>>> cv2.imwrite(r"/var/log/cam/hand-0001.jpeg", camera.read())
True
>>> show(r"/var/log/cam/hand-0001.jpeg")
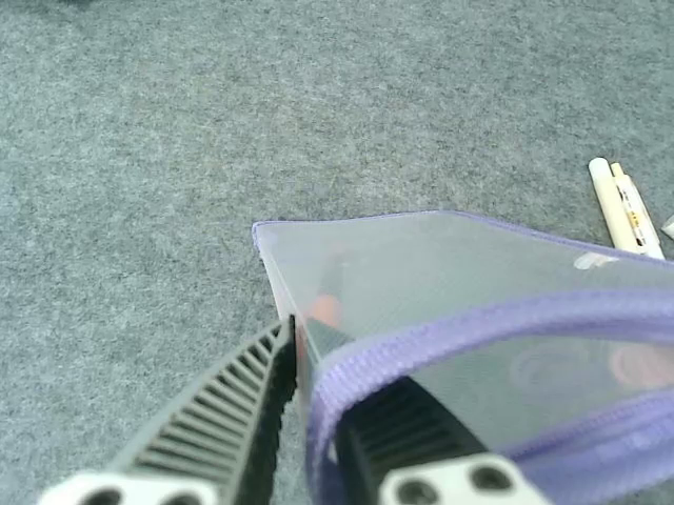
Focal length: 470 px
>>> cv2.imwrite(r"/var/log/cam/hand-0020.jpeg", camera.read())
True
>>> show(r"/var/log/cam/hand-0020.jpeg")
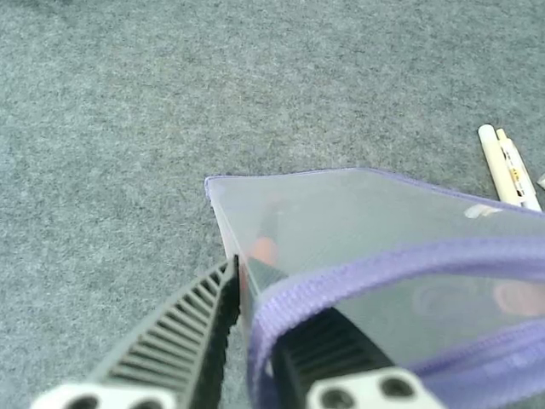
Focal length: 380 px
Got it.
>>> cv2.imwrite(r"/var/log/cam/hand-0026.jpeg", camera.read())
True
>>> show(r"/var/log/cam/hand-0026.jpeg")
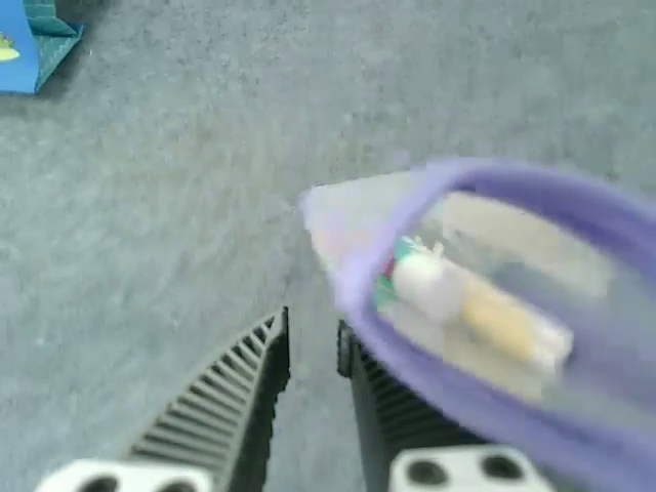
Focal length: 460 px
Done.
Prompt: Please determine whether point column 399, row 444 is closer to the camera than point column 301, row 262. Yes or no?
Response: Yes

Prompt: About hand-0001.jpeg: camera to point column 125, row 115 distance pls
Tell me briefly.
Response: 32.3 cm or so.

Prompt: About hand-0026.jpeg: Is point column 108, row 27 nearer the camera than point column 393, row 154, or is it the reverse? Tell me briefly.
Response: Going with point column 393, row 154.

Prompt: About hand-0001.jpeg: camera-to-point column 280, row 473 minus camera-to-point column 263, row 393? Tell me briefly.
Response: About 14.7 cm further away.

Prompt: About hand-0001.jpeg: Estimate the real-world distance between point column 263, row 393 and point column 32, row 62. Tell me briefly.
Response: roughly 34.9 cm

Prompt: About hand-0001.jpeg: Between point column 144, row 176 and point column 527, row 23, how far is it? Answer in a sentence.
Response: I get 30.1 cm.

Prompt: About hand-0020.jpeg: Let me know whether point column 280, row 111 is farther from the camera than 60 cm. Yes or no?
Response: No

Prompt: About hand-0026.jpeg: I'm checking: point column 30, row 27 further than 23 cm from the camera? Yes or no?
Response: Yes

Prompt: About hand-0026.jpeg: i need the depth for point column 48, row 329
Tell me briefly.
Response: Roughly 29.7 cm from the viewpoint.

